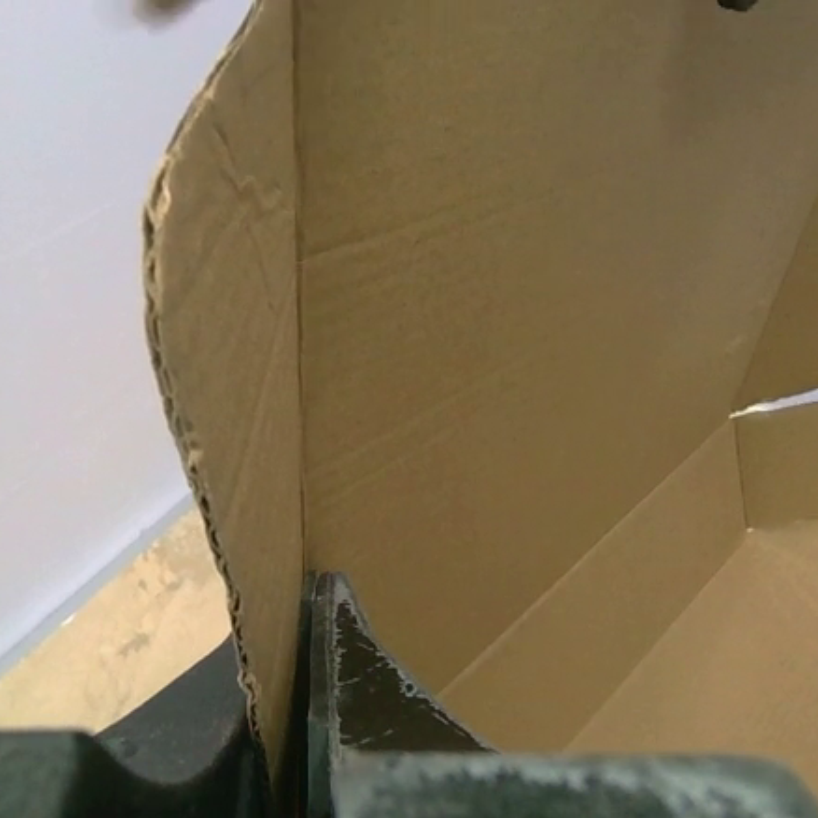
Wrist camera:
Please report the distance between the fingertips and the paper box at (536, 223).
A: 166 millimetres B: 26 millimetres C: 90 millimetres D: 49 millimetres
C

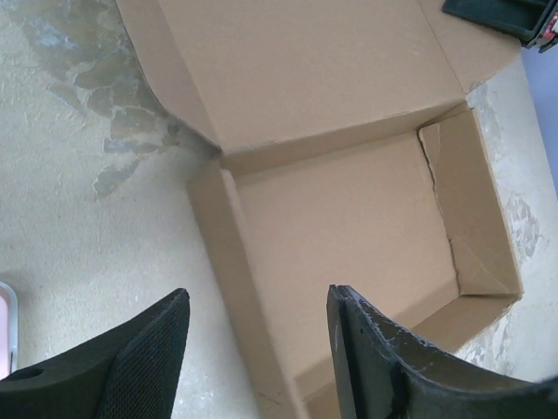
Please report the distance between the fingertips and the lid at (292, 68).
A: 29 millimetres B: 99 millimetres C: 54 millimetres D: 183 millimetres
D

